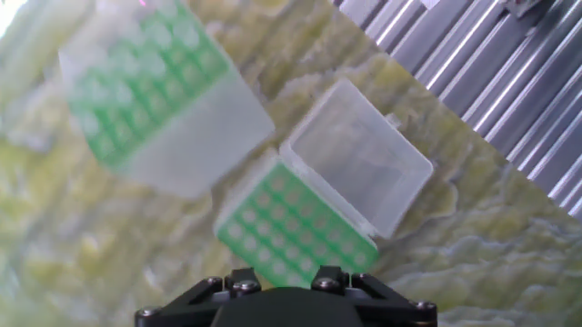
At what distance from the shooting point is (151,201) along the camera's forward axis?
470 mm

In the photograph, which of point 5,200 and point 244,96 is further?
point 5,200

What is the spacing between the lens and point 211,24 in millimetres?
446

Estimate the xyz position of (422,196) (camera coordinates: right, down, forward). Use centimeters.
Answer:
(15.8, 4.5, 50.6)

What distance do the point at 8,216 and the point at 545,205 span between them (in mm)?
639

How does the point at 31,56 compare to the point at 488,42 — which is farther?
the point at 488,42

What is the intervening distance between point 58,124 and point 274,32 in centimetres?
25.4

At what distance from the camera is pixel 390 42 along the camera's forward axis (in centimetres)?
47.3

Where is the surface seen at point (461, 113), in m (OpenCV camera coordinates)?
(0.202, -0.055, 0.497)

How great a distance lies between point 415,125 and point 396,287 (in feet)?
0.673

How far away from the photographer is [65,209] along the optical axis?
46.1 centimetres

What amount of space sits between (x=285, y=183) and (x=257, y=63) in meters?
0.173

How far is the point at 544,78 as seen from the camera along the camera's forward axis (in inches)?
19.75

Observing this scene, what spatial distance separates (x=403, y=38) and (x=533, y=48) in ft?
0.533

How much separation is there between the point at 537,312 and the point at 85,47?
64.3 cm

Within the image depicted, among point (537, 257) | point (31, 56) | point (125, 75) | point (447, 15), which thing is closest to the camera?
point (125, 75)

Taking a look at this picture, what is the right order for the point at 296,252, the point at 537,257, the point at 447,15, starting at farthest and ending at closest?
the point at 537,257
the point at 447,15
the point at 296,252

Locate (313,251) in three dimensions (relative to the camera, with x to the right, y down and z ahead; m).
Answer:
(0.017, 0.080, 0.359)

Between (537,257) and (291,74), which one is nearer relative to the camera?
(291,74)

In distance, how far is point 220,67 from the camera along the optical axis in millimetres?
314

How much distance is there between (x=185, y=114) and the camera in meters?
0.320

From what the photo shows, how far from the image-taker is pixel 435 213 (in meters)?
0.511

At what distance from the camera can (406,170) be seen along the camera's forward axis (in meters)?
0.437
